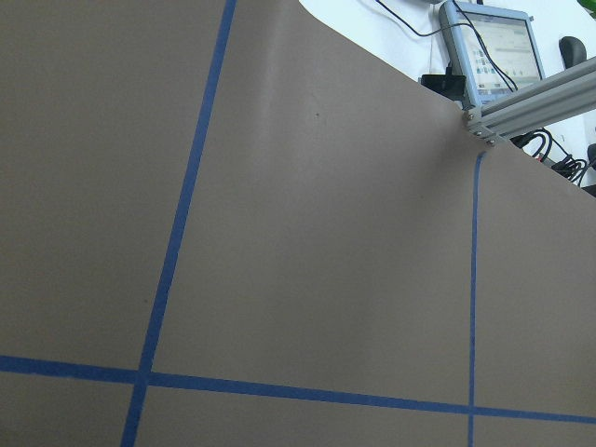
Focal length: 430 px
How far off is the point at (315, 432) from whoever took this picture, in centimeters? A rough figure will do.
Somewhere near 40 cm.
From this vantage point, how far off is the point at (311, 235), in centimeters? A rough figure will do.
It's 44 cm away.
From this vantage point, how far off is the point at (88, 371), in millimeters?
The point at (88, 371) sits about 308 mm away.
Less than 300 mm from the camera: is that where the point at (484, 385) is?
No.
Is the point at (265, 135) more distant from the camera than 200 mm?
Yes.
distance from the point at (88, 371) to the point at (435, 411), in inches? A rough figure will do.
I'd say 15 in.
